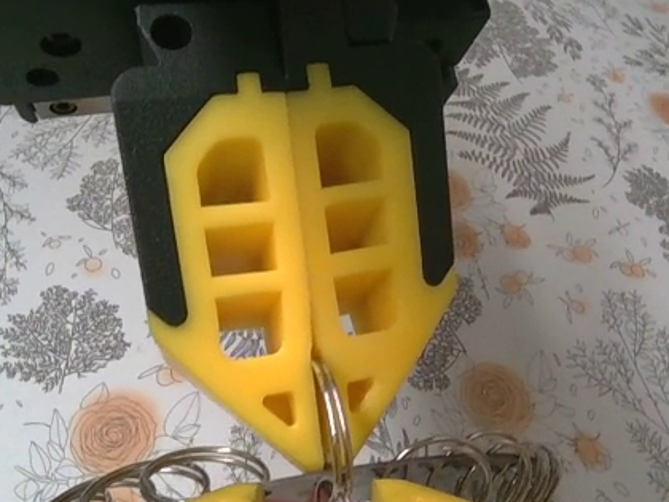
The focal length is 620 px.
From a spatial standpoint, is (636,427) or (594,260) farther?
(594,260)

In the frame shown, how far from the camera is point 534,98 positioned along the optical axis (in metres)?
0.495

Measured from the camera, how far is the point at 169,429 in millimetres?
291

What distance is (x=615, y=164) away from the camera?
464 millimetres

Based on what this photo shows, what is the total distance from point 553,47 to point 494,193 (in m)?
0.197

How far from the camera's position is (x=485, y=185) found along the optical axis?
0.428m

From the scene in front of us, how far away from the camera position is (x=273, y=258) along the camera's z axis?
10.0 centimetres

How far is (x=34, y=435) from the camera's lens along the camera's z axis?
27.8 centimetres

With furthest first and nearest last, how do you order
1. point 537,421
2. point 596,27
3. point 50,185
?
point 596,27
point 50,185
point 537,421

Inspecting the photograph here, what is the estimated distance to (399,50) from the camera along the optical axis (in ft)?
0.337

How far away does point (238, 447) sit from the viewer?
29.1 centimetres

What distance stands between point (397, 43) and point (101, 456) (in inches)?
9.70

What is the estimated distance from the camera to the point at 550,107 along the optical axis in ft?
1.612

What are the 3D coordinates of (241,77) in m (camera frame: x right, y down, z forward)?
(-0.015, -0.027, 0.098)

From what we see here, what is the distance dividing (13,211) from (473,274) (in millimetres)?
272

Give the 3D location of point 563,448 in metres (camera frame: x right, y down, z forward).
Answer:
(0.118, 0.103, 0.322)

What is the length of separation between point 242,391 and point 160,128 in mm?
43

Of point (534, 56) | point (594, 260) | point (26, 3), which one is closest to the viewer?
point (26, 3)

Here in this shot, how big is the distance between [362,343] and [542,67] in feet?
1.576

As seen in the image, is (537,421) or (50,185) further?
(50,185)

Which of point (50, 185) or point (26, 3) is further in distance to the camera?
point (50, 185)

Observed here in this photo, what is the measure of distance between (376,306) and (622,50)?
1.782 feet

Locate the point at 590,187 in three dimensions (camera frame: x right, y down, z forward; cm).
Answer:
(18.0, -4.4, 44.5)
